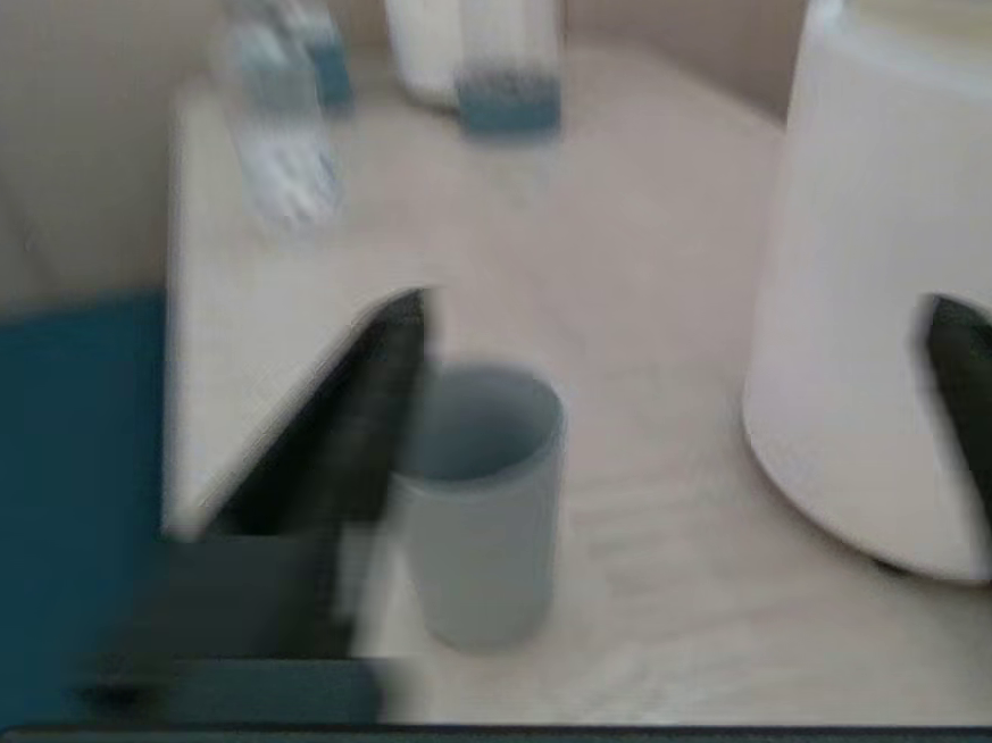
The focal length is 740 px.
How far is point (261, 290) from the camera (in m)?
0.566
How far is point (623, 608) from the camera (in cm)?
34.1
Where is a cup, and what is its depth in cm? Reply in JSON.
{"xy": [486, 576], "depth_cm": 29.3}
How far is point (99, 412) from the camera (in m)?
0.852
